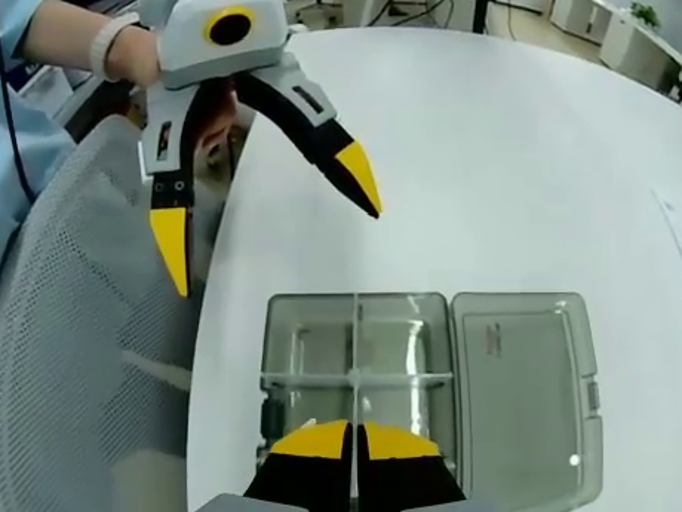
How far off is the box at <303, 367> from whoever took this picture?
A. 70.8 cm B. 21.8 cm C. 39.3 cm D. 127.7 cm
B. 21.8 cm

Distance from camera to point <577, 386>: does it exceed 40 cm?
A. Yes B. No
B. No

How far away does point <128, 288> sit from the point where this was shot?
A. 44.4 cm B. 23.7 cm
B. 23.7 cm

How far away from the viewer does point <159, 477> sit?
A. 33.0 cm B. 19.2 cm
B. 19.2 cm

